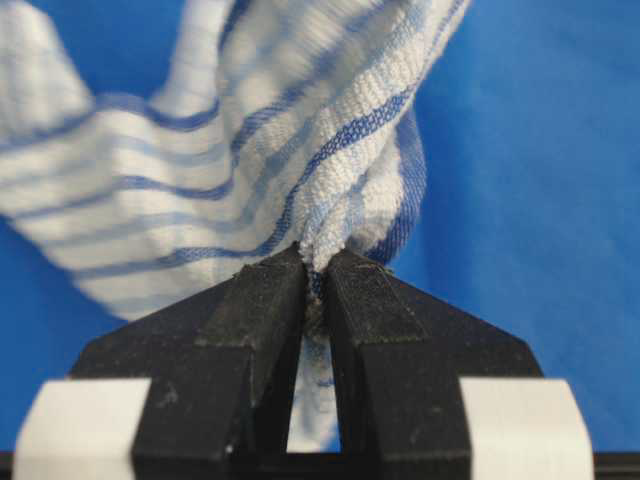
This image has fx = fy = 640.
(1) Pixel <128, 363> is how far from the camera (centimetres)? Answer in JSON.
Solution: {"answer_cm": 9.0}
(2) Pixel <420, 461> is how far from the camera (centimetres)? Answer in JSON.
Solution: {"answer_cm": 7.4}
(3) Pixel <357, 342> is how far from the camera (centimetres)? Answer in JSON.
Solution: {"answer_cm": 9.5}
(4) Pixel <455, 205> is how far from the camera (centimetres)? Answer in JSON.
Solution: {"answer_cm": 29.1}
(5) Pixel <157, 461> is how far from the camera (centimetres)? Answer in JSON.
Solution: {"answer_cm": 7.3}
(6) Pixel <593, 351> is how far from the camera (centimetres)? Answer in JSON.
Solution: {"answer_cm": 28.8}
